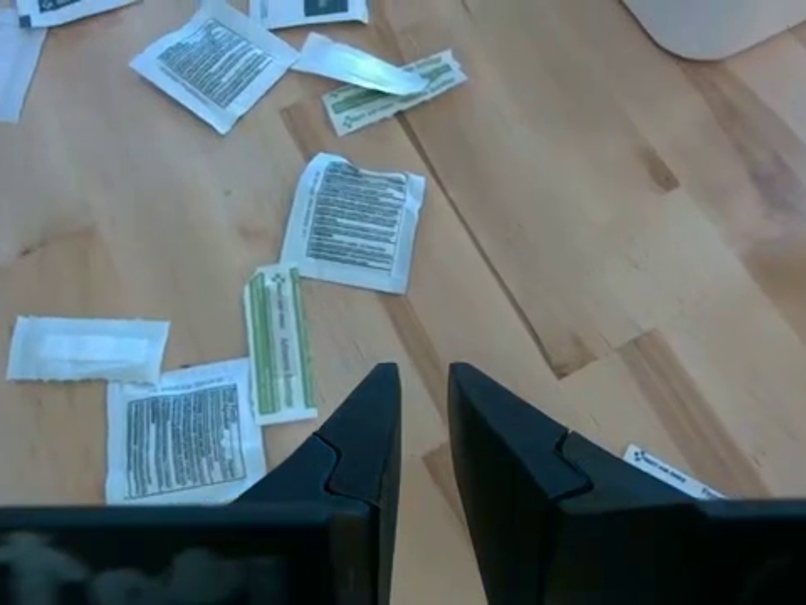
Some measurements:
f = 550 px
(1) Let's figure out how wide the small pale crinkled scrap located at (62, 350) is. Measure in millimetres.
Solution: 23 mm
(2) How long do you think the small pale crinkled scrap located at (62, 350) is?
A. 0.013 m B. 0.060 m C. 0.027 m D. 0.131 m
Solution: B.
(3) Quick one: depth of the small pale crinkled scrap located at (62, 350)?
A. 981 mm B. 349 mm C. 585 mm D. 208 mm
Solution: D.
